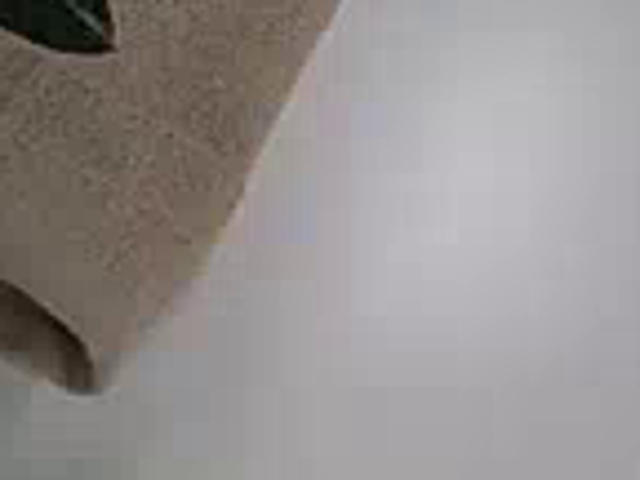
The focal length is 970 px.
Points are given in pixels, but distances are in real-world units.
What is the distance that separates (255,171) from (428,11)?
0.370 feet

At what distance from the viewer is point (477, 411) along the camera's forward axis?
349 mm

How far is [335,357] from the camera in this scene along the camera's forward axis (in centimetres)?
31.2

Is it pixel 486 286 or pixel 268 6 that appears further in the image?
pixel 486 286

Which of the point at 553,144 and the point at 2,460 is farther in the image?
the point at 553,144

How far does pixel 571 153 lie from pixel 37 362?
258 millimetres

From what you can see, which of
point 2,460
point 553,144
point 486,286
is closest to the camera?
point 2,460

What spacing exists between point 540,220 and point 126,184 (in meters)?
0.191

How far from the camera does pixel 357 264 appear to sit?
32.6 cm

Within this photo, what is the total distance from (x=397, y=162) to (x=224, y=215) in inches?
3.48

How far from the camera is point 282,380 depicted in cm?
29.8

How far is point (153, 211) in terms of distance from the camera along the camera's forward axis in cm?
26.7

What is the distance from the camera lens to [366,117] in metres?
0.341

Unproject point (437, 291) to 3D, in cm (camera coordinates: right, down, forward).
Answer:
(4.3, 1.8, 34.7)

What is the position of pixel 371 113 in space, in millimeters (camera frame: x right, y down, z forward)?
(19, -44, 343)

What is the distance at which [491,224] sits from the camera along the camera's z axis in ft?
1.225

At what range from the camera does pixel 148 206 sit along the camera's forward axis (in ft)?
0.877

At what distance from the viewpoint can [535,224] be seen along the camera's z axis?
1.285 feet

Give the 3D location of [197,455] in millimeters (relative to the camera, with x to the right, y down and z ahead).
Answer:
(-33, 60, 275)

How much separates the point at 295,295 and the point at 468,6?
15.4 cm

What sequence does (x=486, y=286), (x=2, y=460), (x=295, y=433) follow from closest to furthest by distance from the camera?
1. (x=2, y=460)
2. (x=295, y=433)
3. (x=486, y=286)

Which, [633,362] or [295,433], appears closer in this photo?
[295,433]

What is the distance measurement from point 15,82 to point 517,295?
20.5 centimetres
